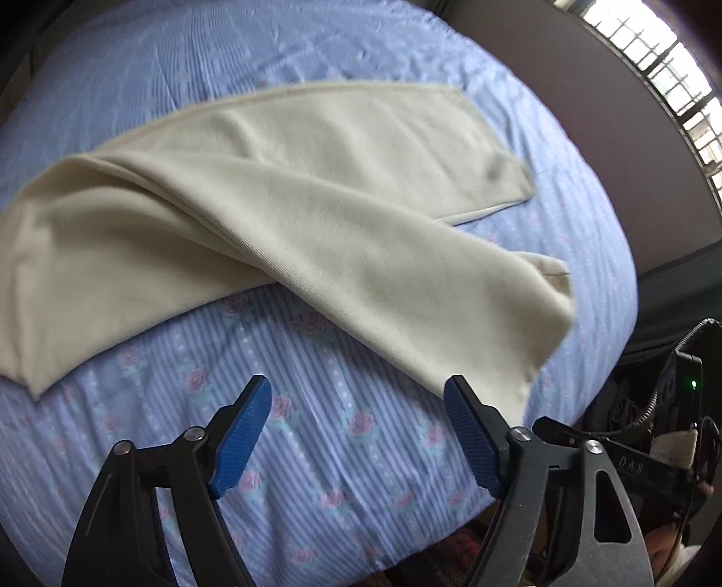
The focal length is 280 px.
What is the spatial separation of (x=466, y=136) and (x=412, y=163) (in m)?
0.118

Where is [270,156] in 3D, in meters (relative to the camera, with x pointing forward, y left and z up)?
(0.215, 0.077, 0.133)

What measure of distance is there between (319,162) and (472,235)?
0.159 m

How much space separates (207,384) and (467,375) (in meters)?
0.197

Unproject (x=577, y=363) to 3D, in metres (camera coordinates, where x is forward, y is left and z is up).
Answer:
(0.261, -0.278, -0.073)

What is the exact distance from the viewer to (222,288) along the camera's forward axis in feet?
0.584

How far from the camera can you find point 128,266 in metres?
0.162

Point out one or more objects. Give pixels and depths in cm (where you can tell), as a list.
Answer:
- barred window (668, 67)
- blue rose-print sheet (316, 451): 17.5 cm

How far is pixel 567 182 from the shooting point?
13.60 inches

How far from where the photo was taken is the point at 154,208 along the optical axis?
170mm

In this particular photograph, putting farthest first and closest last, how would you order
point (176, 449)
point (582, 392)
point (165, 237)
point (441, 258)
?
point (582, 392) > point (441, 258) > point (165, 237) > point (176, 449)

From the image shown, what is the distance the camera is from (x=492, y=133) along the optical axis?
1.014 ft

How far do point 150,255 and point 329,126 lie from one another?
0.678ft

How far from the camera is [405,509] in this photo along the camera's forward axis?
180 mm

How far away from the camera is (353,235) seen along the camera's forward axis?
0.699ft

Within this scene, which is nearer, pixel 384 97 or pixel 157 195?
pixel 157 195

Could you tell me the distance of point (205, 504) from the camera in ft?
0.149

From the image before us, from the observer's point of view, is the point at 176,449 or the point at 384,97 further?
the point at 384,97
